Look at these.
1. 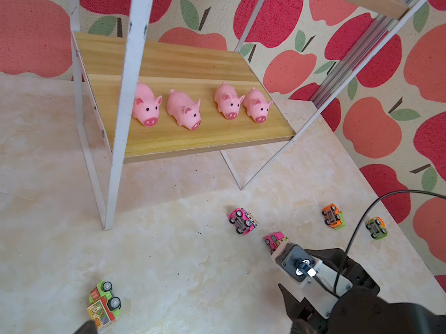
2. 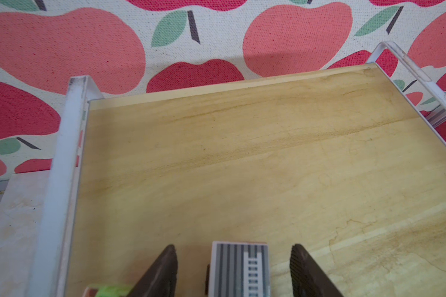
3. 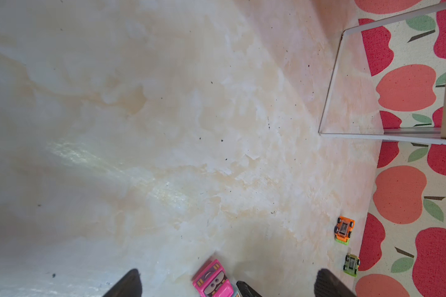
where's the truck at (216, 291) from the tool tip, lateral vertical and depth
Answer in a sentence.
Move the gripper 0.5 in left, 3.8 in down and 2.1 in forward.

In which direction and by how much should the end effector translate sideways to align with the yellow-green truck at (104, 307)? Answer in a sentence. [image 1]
That's 4.5 in left.

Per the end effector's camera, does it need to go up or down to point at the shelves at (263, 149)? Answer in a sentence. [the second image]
The gripper should go up.

